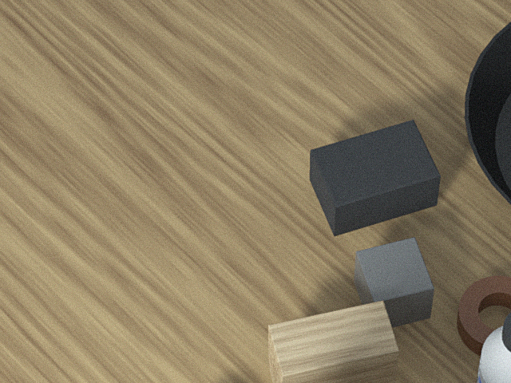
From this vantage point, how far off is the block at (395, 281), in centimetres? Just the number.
144
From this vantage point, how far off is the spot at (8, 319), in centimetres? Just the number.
148
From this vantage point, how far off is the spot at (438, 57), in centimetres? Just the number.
161
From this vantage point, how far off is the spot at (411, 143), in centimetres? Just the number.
151
